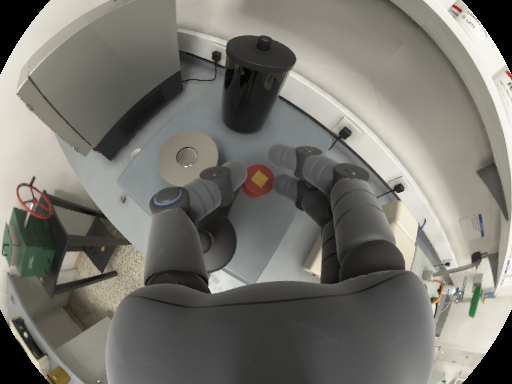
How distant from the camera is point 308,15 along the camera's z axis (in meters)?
0.274

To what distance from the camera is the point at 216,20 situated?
1.287ft

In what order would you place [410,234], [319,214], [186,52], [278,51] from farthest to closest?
[186,52] > [410,234] > [278,51] > [319,214]

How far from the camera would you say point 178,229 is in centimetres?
7.2

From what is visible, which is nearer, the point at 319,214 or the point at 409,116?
the point at 319,214

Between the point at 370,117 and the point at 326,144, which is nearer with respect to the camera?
the point at 326,144

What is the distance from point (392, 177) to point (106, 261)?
1.832m

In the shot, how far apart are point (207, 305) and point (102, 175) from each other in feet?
2.194

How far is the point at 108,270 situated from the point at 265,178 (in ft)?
5.694

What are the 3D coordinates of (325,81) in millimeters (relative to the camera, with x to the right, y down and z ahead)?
(231, -368, 448)

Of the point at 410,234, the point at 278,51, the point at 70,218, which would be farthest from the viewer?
the point at 70,218

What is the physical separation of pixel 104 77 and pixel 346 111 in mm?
728

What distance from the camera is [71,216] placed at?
72.2cm

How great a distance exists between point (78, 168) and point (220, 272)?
2.238ft

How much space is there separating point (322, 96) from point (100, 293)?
7.068 ft

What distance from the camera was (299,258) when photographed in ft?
1.652

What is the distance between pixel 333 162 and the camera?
0.325ft

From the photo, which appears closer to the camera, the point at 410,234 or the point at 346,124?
the point at 410,234

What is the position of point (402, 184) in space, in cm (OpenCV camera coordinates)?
(60.4, -3.1, 51.6)

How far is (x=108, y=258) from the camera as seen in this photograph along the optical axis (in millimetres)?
872

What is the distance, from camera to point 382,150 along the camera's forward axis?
1.594 ft

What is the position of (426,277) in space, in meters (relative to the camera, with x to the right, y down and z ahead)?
(0.779, 0.391, 0.417)

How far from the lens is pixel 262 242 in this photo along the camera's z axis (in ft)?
1.005
